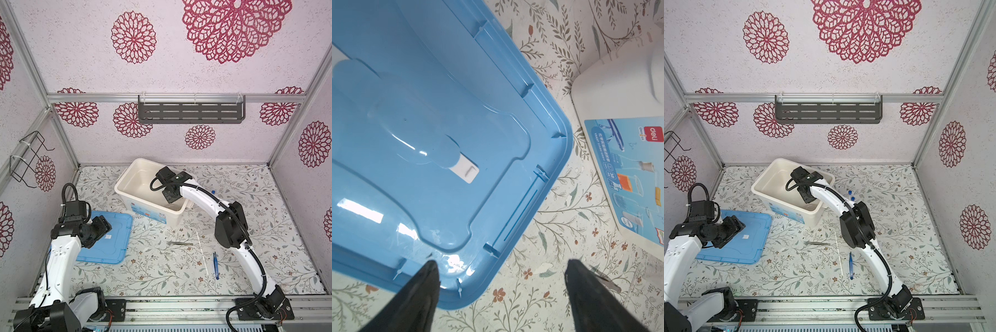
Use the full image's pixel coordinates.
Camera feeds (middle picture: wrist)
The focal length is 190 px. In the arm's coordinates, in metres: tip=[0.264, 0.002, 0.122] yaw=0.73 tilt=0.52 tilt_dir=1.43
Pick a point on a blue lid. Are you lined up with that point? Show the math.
Blue lid: pixel (370, 115)
Going straight down, the gripper lands at: (459, 201)
Gap right in the image: about -0.070 m
Gap up in the image: about 0.080 m
Image right, in the arm's axes = (cos(yaw), sin(yaw)) = (cos(0.73), sin(0.73)) = (0.745, 0.667)
Image up, in the arm's axes = (-sin(yaw), cos(yaw)) = (-0.667, 0.745)
Move = gap right * image right + gap up * image up = -0.070 * (0.745, 0.667) + 0.080 * (-0.667, 0.745) = (-0.106, 0.013) m
New position = tip + move = (0.264, 0.002) + (-0.106, 0.013) = (0.158, 0.015) m
Length of the move = sqrt((-0.106)^2 + 0.013^2) = 0.107 m
Lined up (within 0.02 m)? 0.107 >= 0.02, so no
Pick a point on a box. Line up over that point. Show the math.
Box: pixel (640, 184)
Going straight down, the gripper lands at: (459, 201)
Gap right in the image: about 0.201 m
Gap up in the image: about 0.010 m
Image right, in the arm's axes = (cos(yaw), sin(yaw)) = (cos(0.73), sin(0.73)) = (0.745, 0.667)
Image up, in the arm's axes = (-sin(yaw), cos(yaw)) = (-0.667, 0.745)
Move = gap right * image right + gap up * image up = 0.201 * (0.745, 0.667) + 0.010 * (-0.667, 0.745) = (0.143, 0.142) m
New position = tip + move = (0.264, 0.002) + (0.143, 0.142) = (0.407, 0.144) m
Length of the move = sqrt(0.143^2 + 0.142^2) = 0.202 m
Lined up already (within 0.02 m)? 0.202 >= 0.02, so no
